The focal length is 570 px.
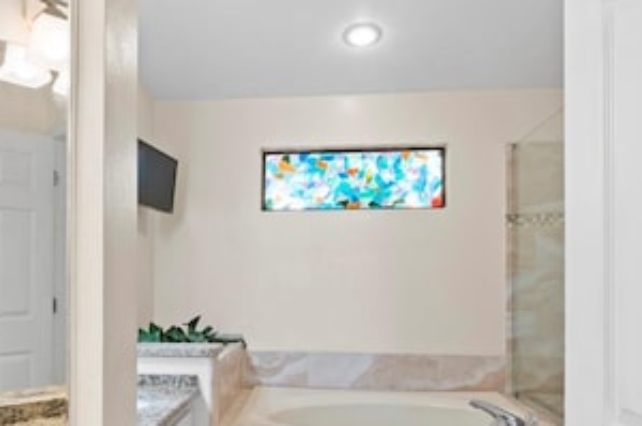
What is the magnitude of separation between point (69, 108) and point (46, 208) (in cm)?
20

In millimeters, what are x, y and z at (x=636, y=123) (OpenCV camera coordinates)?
(408, -111, 825)

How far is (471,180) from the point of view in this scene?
346 centimetres

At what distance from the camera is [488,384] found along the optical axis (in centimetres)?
330

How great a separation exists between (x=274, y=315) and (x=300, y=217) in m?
0.61

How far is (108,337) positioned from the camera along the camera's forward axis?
1055 mm

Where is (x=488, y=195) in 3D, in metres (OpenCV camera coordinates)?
(0.94, -0.07, 3.45)

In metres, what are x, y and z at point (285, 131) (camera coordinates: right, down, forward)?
(-0.23, -0.46, 3.49)

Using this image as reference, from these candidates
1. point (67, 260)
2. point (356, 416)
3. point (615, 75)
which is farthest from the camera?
point (356, 416)

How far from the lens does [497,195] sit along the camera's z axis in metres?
3.45

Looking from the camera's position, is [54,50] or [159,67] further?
[159,67]

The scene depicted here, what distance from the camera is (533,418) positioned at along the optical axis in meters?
2.79

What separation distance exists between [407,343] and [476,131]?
4.21 feet

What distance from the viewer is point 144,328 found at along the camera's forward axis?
115 inches

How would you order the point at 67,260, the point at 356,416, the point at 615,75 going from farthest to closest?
the point at 356,416 > the point at 67,260 > the point at 615,75

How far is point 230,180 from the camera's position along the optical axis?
11.4 ft

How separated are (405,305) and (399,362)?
1.11ft

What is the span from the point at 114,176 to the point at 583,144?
835 millimetres

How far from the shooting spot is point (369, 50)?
10.2 feet

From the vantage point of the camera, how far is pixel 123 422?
112cm

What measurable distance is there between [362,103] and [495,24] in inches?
32.7

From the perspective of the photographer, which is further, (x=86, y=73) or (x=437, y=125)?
(x=437, y=125)

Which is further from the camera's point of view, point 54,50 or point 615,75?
point 54,50
